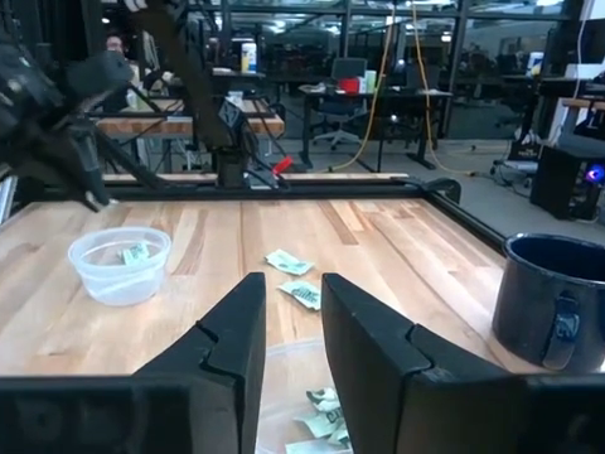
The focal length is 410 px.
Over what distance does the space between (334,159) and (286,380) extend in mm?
3477

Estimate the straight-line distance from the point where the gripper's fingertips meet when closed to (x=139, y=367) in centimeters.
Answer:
27.9

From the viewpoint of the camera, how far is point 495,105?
4.53m

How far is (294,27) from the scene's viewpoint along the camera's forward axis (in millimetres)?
3924

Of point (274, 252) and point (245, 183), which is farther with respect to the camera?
point (245, 183)

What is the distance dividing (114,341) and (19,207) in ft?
1.49

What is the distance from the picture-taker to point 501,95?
14.442 feet

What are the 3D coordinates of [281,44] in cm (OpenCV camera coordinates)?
(-20.8, -175.8, 395.3)

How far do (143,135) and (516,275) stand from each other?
1.57 metres

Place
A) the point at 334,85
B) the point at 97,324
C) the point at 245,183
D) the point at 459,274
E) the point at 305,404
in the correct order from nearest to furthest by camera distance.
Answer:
1. the point at 305,404
2. the point at 97,324
3. the point at 459,274
4. the point at 245,183
5. the point at 334,85

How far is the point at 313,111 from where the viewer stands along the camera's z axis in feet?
12.61

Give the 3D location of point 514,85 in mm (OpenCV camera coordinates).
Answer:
(1874, -1260, 3815)

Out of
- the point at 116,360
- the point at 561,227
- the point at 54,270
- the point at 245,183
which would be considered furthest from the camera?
the point at 561,227

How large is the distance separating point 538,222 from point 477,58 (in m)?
1.95

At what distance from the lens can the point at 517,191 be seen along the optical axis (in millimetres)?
3723

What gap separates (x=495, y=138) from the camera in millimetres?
4704

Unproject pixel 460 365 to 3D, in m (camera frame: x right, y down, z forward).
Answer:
(0.024, 0.021, 0.065)

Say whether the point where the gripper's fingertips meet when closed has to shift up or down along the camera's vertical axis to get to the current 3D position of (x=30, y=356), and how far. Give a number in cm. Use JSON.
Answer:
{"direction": "down", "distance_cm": 9.4}

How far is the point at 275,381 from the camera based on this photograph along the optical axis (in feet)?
1.08

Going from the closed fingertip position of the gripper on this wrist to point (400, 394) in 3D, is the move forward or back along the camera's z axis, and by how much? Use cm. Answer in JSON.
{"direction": "back", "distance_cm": 4.4}

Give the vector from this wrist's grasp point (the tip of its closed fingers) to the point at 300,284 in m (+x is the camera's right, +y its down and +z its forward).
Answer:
(-0.003, 0.047, 0.364)

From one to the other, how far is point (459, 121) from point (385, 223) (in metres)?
4.37

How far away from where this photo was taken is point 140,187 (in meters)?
0.74

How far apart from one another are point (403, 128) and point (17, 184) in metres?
3.51

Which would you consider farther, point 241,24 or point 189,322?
point 241,24

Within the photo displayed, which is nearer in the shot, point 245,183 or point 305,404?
point 305,404

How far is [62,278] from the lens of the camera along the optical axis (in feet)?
1.50
